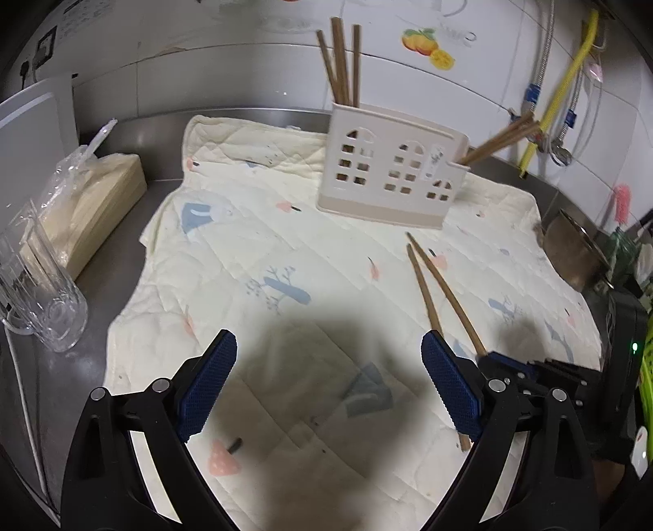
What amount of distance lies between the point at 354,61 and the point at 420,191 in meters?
0.184

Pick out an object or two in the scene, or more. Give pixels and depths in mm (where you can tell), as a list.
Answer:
- holder [388, 172]: 286 mm
- metal bowl [576, 249]
- yellow hose [567, 82]
- glass mug [37, 294]

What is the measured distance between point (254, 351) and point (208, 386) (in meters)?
0.105

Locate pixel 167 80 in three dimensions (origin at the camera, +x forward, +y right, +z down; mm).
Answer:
(259, -261, -297)

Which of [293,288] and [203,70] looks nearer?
[293,288]

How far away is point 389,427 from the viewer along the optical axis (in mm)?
150

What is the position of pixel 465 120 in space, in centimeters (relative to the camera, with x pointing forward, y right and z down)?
(36.0, 25.3, -26.5)

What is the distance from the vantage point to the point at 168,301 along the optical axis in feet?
0.625

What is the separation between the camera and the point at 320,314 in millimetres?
215

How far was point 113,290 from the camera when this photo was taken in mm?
193

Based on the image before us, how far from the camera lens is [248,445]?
5.00 inches

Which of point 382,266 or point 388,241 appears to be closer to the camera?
point 382,266

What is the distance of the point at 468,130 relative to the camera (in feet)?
1.226

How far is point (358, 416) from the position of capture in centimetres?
15.5

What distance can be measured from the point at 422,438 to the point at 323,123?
1.297 feet

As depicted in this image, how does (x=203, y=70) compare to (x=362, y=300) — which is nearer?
(x=362, y=300)

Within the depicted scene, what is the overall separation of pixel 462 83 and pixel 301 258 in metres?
0.408

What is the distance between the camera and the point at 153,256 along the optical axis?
22.1cm
